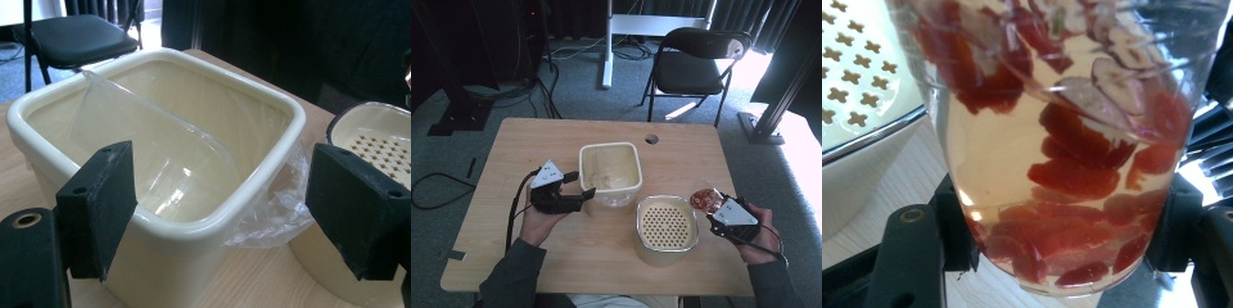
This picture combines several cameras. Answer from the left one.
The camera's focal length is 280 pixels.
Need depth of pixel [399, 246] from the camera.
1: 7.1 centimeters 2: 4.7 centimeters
1
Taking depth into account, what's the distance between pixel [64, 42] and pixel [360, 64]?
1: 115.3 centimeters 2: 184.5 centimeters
1
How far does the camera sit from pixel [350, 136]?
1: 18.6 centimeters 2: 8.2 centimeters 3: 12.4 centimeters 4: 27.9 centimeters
4
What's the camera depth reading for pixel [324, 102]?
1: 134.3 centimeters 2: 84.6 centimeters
1
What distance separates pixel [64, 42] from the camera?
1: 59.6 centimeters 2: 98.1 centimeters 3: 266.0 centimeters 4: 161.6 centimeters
2
